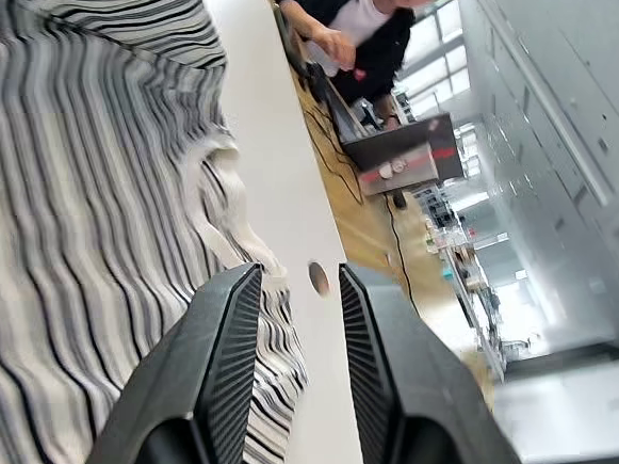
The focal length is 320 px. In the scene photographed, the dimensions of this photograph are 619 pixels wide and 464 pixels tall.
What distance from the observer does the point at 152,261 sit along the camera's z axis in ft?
0.64

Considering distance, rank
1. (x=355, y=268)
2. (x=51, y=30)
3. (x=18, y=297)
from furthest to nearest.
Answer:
(x=51, y=30), (x=18, y=297), (x=355, y=268)

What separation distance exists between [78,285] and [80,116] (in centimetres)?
10.1

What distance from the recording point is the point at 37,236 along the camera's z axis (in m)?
0.15

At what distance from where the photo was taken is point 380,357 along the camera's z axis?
0.199 ft

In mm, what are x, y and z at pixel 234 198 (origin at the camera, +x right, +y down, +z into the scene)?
(-64, -28, 280)

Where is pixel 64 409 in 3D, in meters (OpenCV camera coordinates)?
(-0.101, 0.073, 0.127)

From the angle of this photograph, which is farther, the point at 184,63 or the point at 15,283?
the point at 184,63

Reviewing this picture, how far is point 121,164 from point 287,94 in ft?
1.38

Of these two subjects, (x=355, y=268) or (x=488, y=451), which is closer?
(x=488, y=451)

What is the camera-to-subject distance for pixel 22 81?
0.17 m

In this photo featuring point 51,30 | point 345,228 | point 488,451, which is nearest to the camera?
point 488,451

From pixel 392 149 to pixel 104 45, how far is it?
612 millimetres

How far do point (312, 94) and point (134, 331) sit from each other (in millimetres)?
650

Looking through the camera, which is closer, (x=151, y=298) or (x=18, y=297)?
(x=18, y=297)

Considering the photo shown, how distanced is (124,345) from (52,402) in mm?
38

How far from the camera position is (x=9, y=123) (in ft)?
0.51

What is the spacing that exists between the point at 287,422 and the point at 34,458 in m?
0.16

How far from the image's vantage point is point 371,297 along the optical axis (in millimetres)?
74

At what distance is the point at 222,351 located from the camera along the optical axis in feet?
0.20

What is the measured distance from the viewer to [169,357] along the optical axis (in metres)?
0.06

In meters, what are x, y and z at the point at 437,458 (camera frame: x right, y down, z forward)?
(0.021, 0.038, 0.052)

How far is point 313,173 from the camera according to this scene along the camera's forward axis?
1.681 feet
